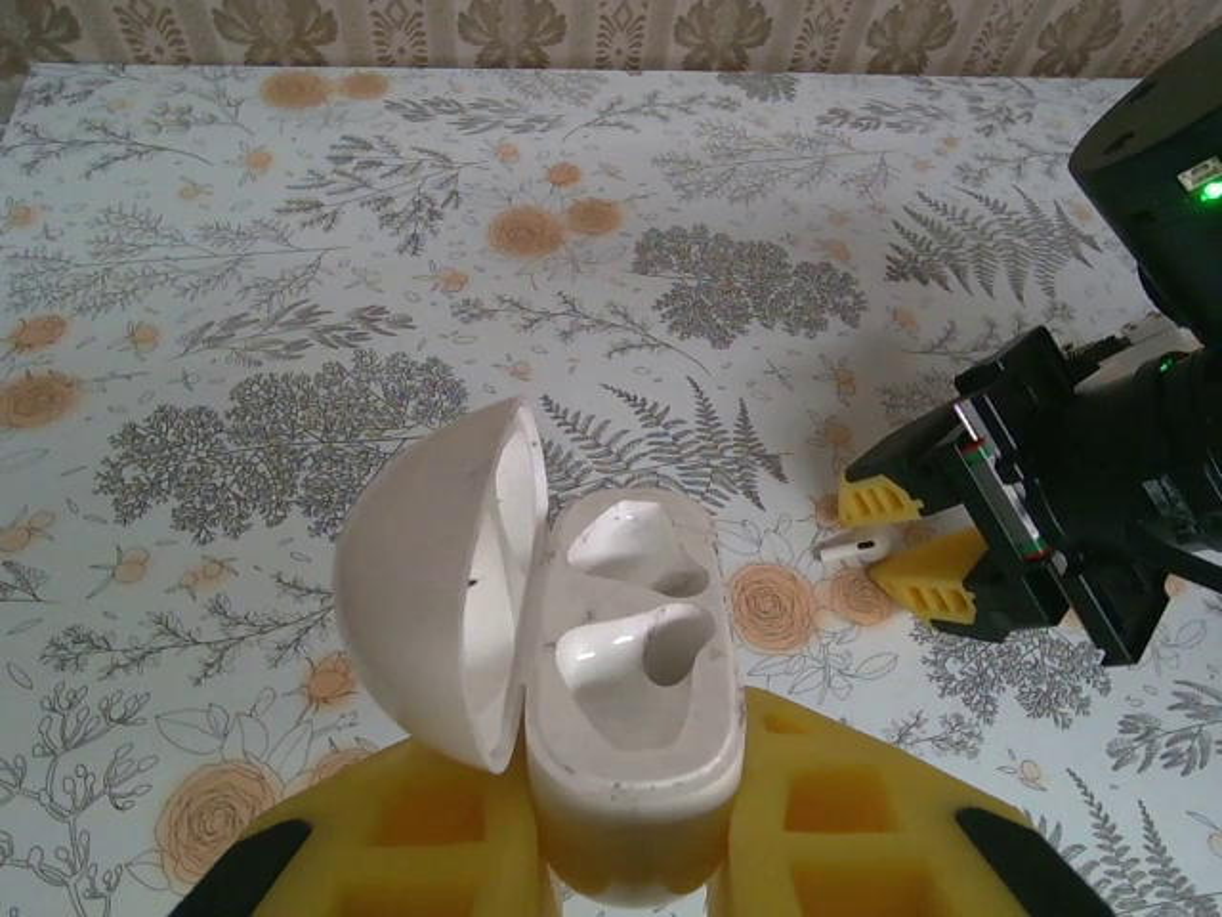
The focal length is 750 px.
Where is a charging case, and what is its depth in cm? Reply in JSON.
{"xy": [482, 619], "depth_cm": 6.3}
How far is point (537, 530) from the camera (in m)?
0.088
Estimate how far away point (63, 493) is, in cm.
30.1
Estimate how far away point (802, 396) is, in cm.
37.3
